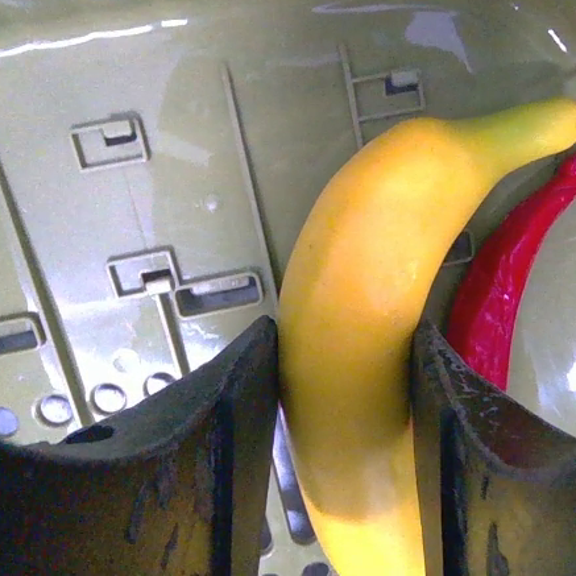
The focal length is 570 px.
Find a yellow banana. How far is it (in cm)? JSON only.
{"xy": [381, 274], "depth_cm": 12.3}
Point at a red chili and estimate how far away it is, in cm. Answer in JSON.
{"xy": [506, 280], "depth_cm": 16.0}
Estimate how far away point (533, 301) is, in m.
0.178
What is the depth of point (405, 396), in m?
0.133
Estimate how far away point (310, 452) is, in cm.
13.2
